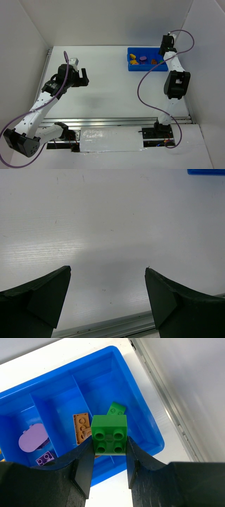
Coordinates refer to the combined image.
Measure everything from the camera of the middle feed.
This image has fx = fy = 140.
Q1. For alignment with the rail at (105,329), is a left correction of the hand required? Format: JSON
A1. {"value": true}

